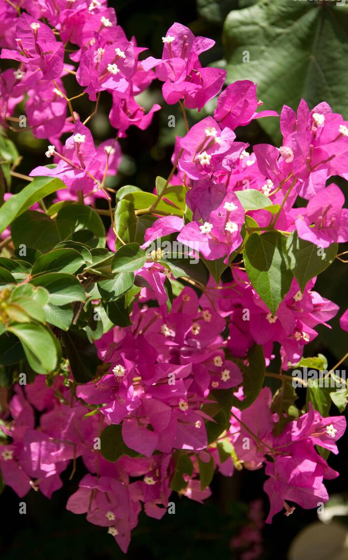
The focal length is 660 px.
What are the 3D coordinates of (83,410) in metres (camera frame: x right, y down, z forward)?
(-0.08, 0.12, 0.59)

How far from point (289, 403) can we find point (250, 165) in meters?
0.22

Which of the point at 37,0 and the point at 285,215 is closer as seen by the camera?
the point at 285,215

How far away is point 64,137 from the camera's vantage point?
0.97m

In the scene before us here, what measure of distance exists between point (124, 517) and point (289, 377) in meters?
0.19

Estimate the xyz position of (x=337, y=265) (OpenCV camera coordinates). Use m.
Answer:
(0.24, -0.02, 0.97)

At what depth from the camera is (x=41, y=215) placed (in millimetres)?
597

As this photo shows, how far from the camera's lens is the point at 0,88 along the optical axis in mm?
678

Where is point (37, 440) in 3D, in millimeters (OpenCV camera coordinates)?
(-124, 146, 602)

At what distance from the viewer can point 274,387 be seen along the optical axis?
0.87 metres

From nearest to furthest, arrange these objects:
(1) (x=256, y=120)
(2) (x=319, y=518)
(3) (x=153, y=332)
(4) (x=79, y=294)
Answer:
(4) (x=79, y=294)
(3) (x=153, y=332)
(1) (x=256, y=120)
(2) (x=319, y=518)

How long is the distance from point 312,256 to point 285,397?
0.66ft

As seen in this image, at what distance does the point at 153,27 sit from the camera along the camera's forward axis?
1.05 meters

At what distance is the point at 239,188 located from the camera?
0.52m

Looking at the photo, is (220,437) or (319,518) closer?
(220,437)

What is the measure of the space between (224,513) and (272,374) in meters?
0.61

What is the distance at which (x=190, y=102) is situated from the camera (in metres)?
0.51

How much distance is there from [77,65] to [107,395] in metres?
0.58

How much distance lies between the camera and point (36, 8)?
59 centimetres

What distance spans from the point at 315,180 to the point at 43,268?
0.21 m

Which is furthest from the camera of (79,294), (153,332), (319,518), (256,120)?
(319,518)

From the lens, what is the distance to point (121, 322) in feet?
1.60

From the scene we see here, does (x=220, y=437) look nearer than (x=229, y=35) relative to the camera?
Yes
